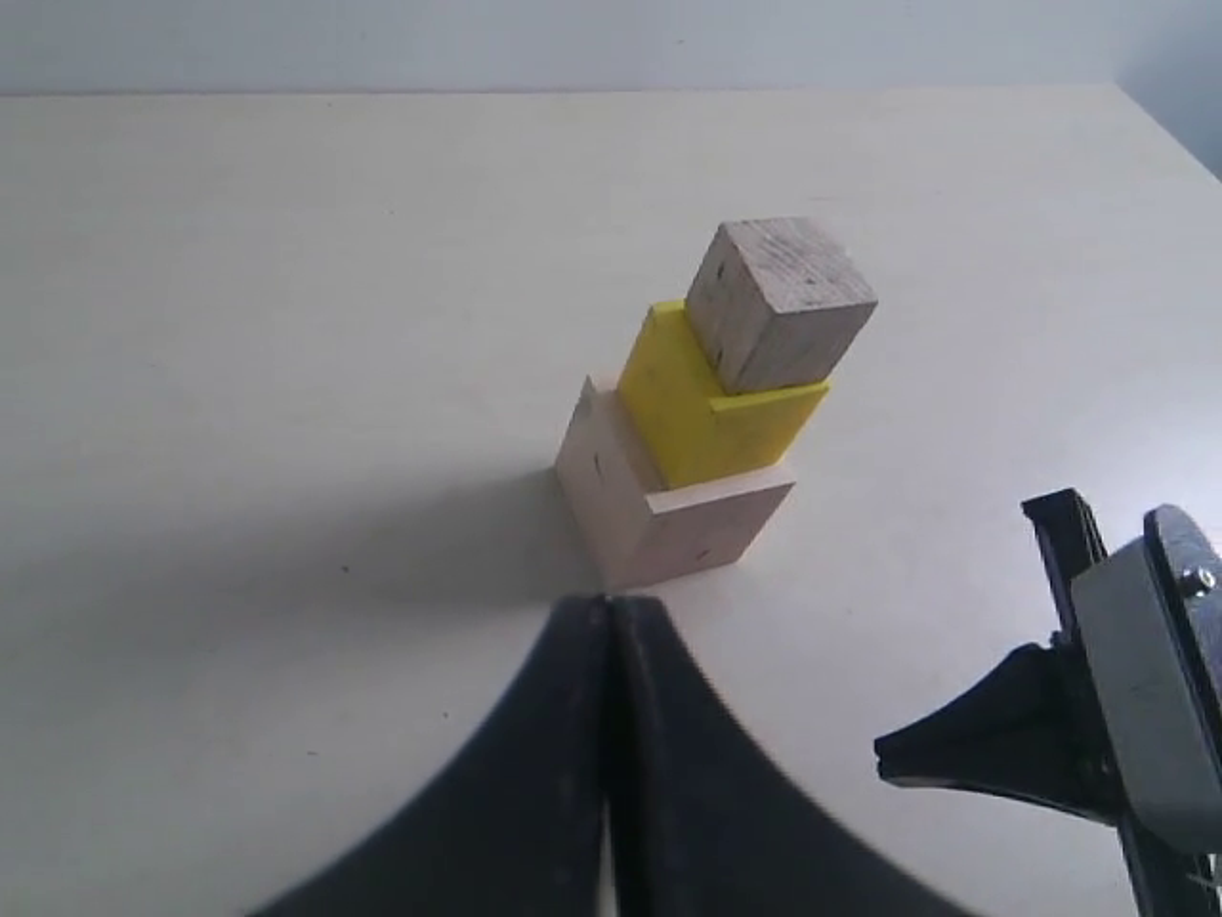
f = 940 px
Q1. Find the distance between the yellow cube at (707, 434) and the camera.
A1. About 39.1 cm

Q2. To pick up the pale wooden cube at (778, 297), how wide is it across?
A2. About 7.3 cm

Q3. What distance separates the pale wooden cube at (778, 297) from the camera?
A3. About 34.7 cm

